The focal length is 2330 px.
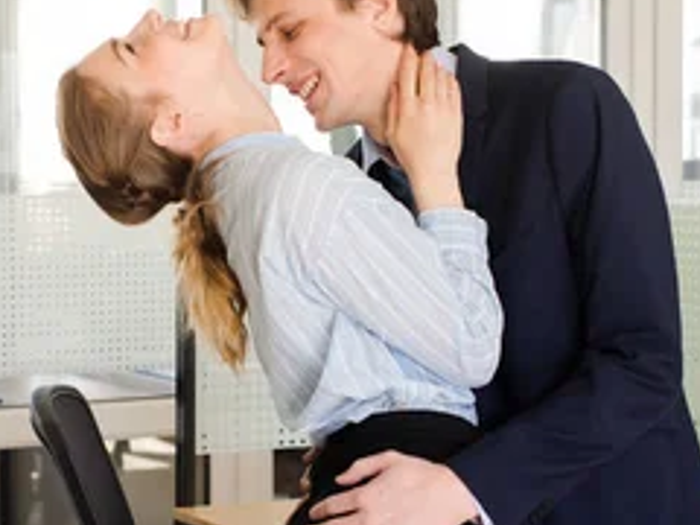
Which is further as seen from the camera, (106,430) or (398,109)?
(106,430)

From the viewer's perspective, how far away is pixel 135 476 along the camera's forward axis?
4711 mm

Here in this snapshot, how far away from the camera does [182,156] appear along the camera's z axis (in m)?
2.25

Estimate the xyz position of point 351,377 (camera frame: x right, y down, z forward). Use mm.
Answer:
(1, 106, 2139)

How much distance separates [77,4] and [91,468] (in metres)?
1.83

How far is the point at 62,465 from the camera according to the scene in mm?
2937

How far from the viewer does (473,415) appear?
225 centimetres

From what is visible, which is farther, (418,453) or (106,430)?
(106,430)

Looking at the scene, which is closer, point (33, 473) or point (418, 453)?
point (418, 453)

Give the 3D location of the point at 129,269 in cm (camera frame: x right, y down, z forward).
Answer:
(-44, 1, 465)

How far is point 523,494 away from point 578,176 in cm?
31

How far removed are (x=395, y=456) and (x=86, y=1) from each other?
2629mm

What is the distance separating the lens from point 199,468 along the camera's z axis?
4034 mm

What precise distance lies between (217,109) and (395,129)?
0.57 ft

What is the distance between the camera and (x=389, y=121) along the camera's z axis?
2279 millimetres

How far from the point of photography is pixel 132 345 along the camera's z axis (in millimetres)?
4657

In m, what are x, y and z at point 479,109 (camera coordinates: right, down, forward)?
(0.13, -0.15, 2.29)

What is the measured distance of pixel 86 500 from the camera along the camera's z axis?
9.50ft

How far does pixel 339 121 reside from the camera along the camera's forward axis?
7.64 feet

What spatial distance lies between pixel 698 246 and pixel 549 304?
145 cm

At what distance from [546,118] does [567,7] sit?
2976mm
